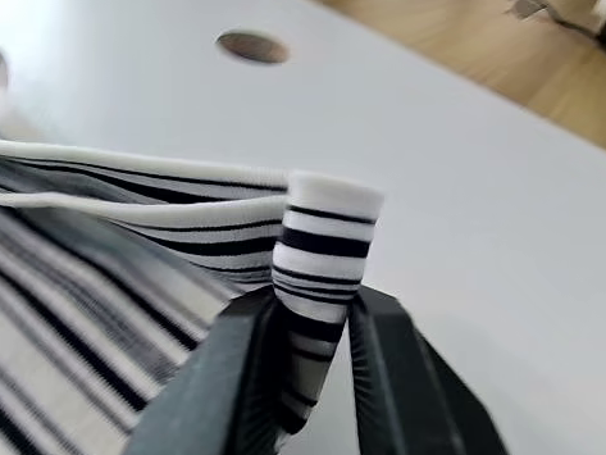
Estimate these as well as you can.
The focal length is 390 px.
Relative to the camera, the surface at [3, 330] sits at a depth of 4.8 inches.
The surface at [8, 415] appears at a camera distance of 4.1 inches.
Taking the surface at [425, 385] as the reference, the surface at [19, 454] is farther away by 1.5 inches.
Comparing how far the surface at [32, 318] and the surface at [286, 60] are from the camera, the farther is the surface at [286, 60].
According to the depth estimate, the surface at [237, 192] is 3.8 inches from the camera.
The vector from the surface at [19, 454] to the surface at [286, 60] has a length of 11.0 inches.
